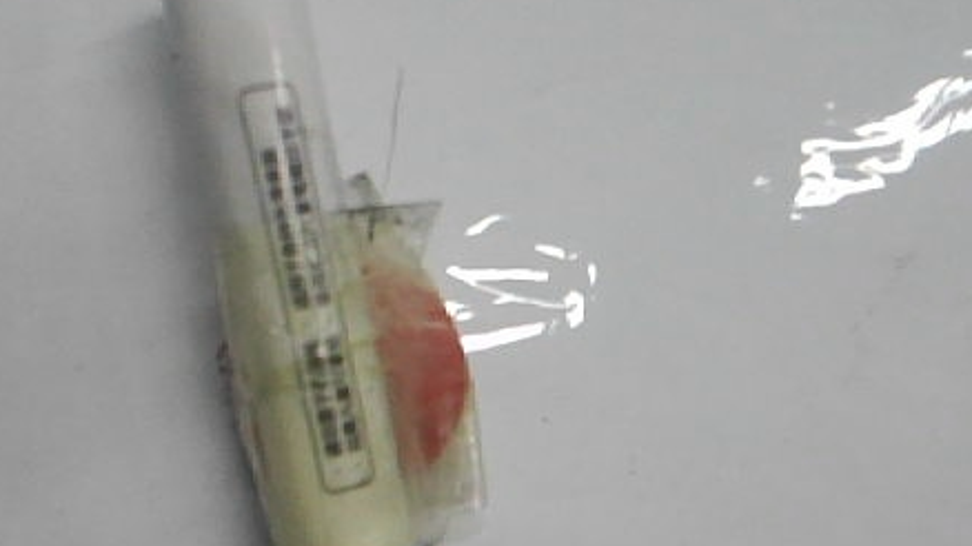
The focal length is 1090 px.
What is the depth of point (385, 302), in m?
0.126
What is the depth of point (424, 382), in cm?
13.0
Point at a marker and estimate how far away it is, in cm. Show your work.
Position in the image: (316, 402)
Edges: (253, 470), (398, 437)
Size in the image = √((398 - 253)² + (470 - 437)²) = 149 px
Actual size ≈ 1.7 cm
Distance from the camera = focal length × actual size / size in the image = 1090 × 1.7 / 149 = 12.4 cm
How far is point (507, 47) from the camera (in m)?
0.150
